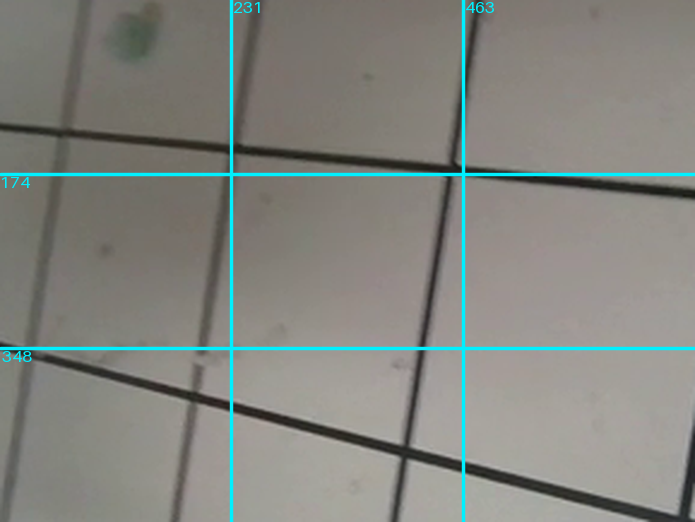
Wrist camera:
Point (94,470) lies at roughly 16.4 inches from the camera.
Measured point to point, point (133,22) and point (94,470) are 7.6 inches apart.
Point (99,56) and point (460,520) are 10.2 inches apart.
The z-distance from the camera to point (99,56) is 17.3 inches.
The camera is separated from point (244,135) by 15.3 inches.
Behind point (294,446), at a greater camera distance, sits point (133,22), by 2.8 inches.
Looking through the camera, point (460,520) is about 12.5 inches away.
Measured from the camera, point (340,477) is 13.6 inches away.
